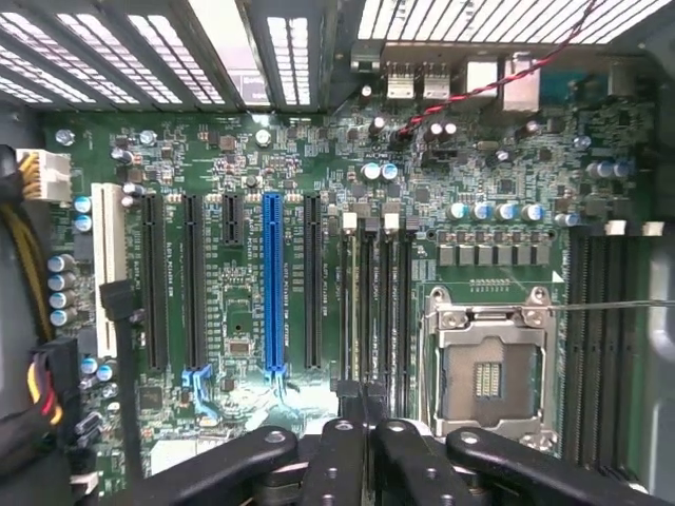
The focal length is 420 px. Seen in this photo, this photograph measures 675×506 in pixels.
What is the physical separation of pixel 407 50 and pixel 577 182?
0.12 metres

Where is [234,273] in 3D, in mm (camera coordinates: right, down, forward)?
(-53, 8, 219)

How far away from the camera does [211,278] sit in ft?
0.72

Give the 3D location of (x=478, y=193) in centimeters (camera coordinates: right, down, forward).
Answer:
(7.6, -3.5, 22.2)

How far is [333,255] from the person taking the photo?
22.0cm

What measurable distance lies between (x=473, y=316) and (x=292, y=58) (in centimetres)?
15.6

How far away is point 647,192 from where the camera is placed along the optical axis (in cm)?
22.7

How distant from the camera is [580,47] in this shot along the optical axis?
0.18 m

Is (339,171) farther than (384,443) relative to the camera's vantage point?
Yes

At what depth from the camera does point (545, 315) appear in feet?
0.74

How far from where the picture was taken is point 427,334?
0.22 meters

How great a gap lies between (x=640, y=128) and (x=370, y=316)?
18.0 centimetres

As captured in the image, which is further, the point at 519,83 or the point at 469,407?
the point at 469,407

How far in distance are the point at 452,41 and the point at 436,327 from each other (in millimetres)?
139

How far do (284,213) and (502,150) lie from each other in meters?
0.12

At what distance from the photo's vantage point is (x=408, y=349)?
0.22 metres

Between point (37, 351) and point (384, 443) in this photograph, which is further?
point (37, 351)

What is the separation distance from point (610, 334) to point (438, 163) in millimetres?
135

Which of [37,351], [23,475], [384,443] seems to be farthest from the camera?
[37,351]

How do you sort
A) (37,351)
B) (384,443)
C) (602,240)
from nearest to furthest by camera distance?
(384,443) → (37,351) → (602,240)

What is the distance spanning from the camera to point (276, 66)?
0.15 meters

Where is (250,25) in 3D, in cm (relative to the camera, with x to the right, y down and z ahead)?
(-2.6, -7.0, 12.4)

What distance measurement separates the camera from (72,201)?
21.2 cm
